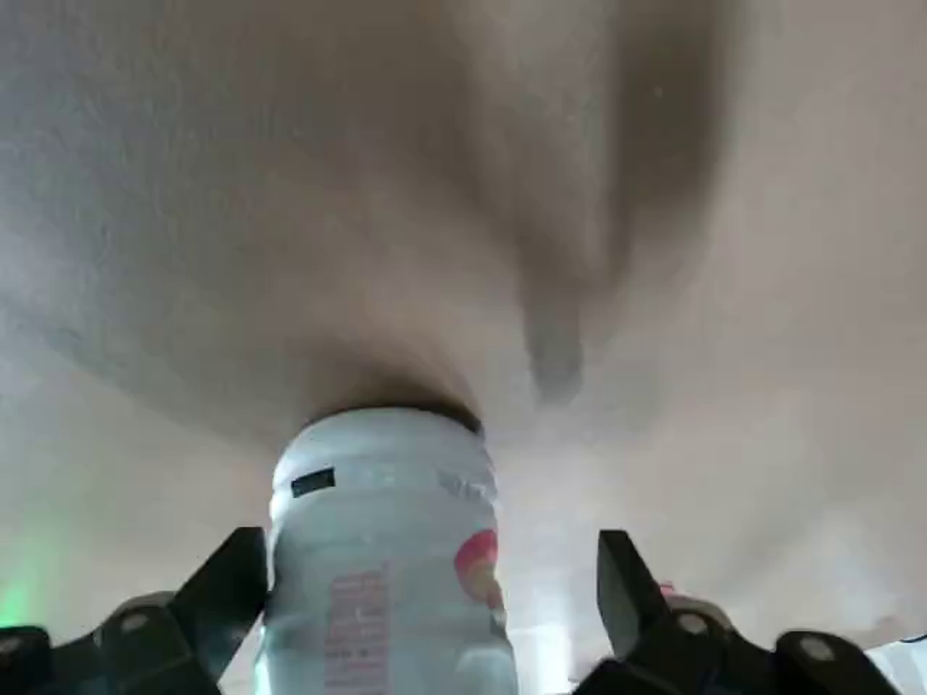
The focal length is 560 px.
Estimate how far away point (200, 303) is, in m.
0.114
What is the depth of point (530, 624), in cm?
42.7
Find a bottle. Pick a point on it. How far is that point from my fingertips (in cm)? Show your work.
Where the fingertips would meet: pixel (436, 537), depth ≈ 15.6 cm
Bottle: pixel (384, 607), depth ≈ 11.7 cm
Forward = object depth - fingertip depth = 11.7 - 15.6 = -3.9 cm
Right of the fingertips ≈ -0.9 cm
Down from the fingertips ≈ 0.2 cm
Straight-line distance = √(forward² + right² + down²) = √((-3.9)² + (-0.9)² + 0.2²) = 4.0 cm
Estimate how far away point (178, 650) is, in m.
0.083
